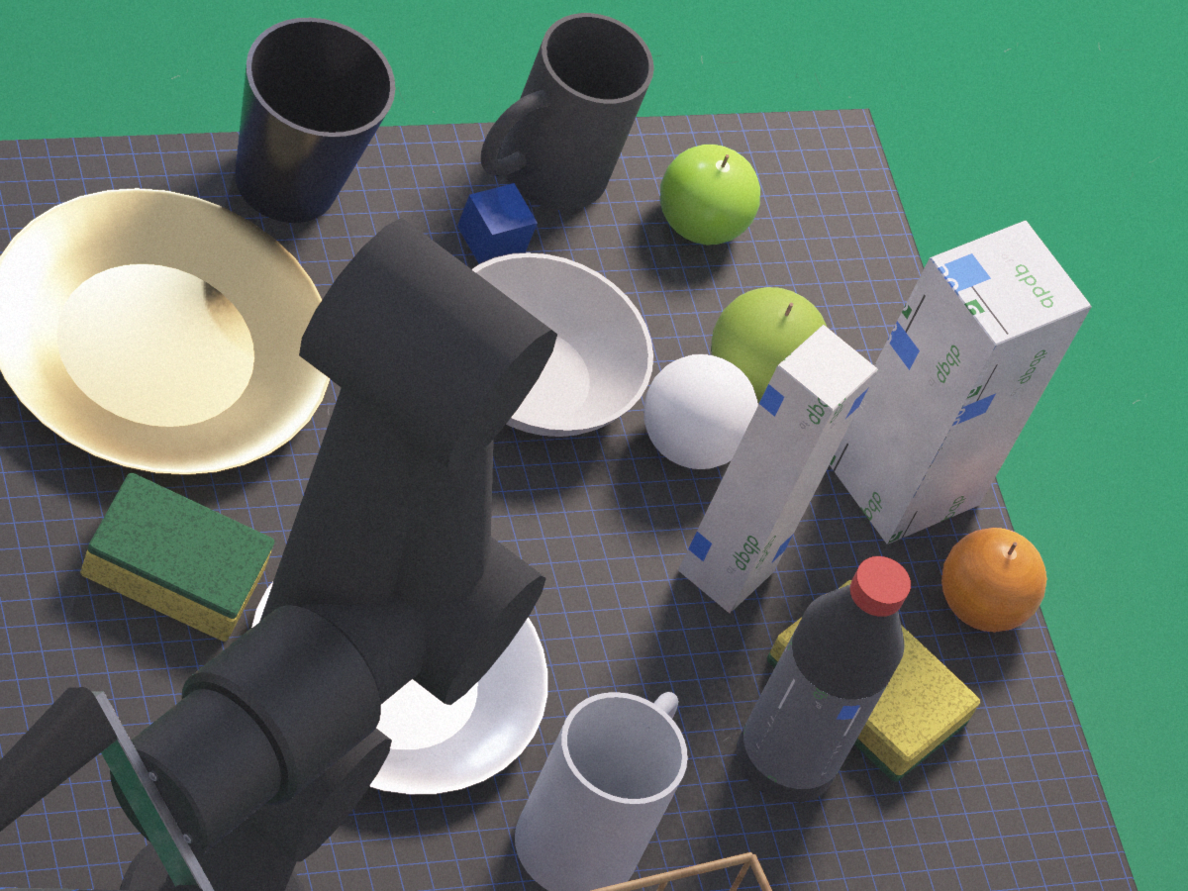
**Question:** How far into the scene is the bottle located at [826, 685], counting from the camera (m)? Leave out the unit.
**Answer:** 2.66

**Question:** width of the sponge located at [177, 556] (m)? Leave out the unit.
**Answer:** 0.06

**Question:** Exceeds 0.08 m in width: the bottle located at [826, 685]?
**Answer:** no

